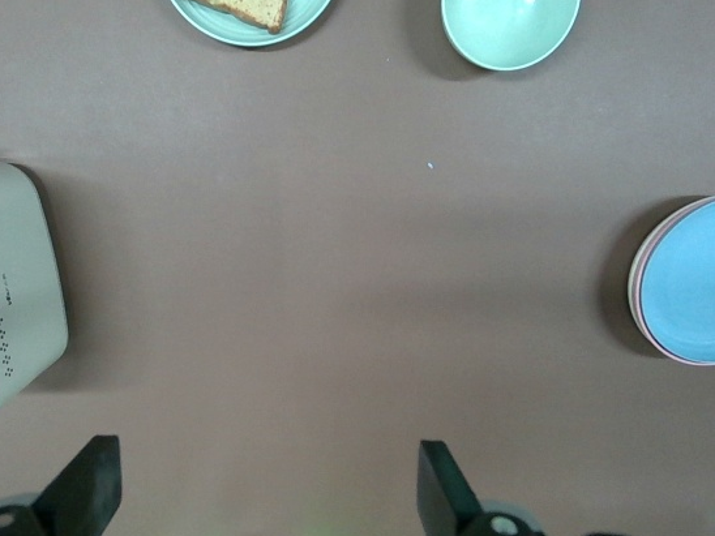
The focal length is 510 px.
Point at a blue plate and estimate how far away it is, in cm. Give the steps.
Pixel: (672, 271)
Opposite edges: (671, 215), (671, 356)
Apparent size = 356 - 215 = 141 px
Real size: about 16.1 cm
Depth = focal length * real size / apparent size = 510 * 16.1 / 141 = 58.2 cm
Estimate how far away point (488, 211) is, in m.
0.593
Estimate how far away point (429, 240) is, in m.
0.602
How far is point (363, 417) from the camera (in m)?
0.657
